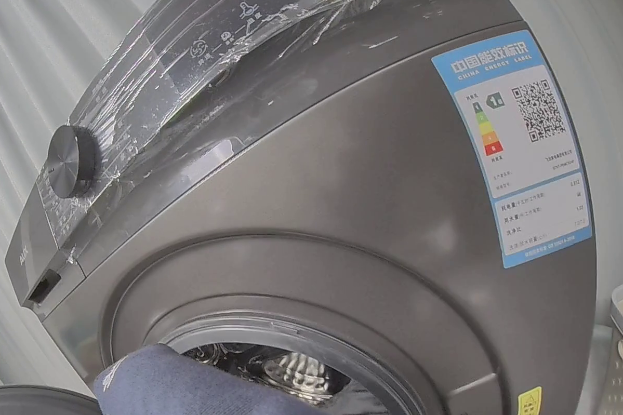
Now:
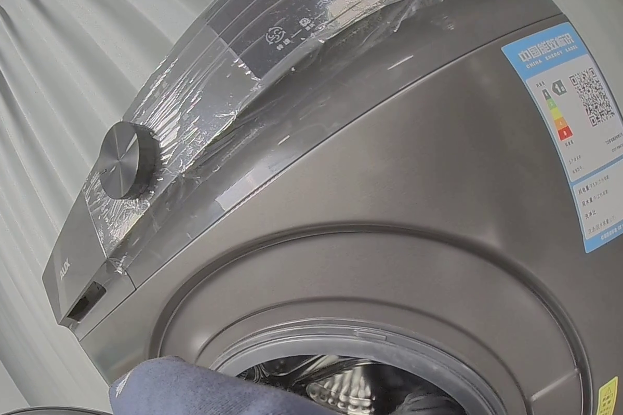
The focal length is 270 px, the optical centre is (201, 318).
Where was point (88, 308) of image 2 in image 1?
[47, 292]
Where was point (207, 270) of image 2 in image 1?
[145, 264]
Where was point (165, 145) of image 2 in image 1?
[103, 149]
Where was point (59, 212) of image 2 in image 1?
[25, 189]
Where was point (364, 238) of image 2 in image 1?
[277, 242]
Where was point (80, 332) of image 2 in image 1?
[42, 314]
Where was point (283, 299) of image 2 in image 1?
[211, 292]
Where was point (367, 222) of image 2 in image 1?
[277, 228]
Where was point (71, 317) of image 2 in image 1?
[32, 299]
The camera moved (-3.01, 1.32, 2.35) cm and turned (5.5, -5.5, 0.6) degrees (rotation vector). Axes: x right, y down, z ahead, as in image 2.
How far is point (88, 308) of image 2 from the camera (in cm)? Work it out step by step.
Same point in image 1: (47, 292)
Lens distortion: too large to triangulate
Estimated depth ≈ 32.9 cm
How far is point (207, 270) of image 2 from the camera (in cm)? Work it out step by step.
Same point in image 1: (145, 264)
Lens distortion: small
With the camera's turn undone = (145, 264) rotated by (-5.5, 5.5, -0.6) degrees = (172, 292)
Shift in x = 172 - 207 = -35 px
Pixels from centre = 172 - 201 = -29 px
Depth = (focal length * move right - pixels from centre * move ahead) / shift = (270 * (-3.01) - (-29) * 2.35) / (-35) = (-812.7 - (-68.15)) / (-35) = -744.55 / (-35) = 21.3 cm
